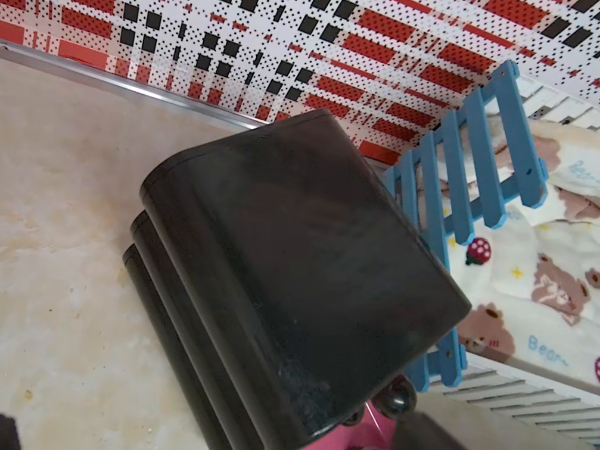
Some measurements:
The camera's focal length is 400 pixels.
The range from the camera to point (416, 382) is 0.463m.
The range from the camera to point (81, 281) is 0.373m.
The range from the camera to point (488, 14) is 0.519m.
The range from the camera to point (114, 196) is 0.430m.
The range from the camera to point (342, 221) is 0.315m.
